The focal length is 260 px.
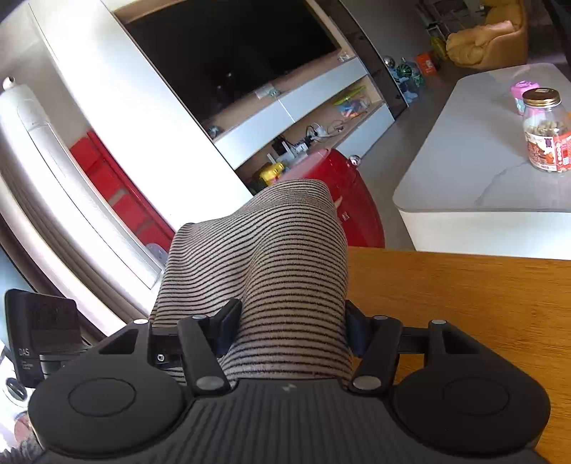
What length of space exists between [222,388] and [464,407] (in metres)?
0.06

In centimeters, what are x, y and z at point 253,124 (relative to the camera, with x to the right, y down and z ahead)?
(-22.2, -74.5, 157.8)

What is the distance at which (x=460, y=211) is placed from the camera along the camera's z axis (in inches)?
16.70

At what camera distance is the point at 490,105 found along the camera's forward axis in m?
0.62

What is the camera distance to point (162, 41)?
1.21 metres

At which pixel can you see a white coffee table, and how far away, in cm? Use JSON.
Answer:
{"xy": [500, 171], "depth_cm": 41.4}

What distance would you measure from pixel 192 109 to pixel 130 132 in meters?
0.41

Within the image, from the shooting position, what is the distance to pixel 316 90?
6.032 ft

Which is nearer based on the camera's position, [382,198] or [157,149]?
[157,149]

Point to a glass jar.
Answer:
(546, 132)

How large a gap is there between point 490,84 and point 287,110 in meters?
1.33

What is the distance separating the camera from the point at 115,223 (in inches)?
42.08

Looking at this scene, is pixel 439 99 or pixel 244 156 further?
pixel 439 99

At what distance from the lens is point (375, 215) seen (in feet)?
2.19

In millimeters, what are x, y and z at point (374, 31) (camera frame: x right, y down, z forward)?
(1164, -2849, 2647)

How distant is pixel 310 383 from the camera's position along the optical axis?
0.192 ft

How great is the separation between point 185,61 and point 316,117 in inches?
49.63

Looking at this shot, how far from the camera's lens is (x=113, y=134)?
1.20 m

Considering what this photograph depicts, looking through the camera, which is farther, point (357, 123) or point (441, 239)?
point (357, 123)
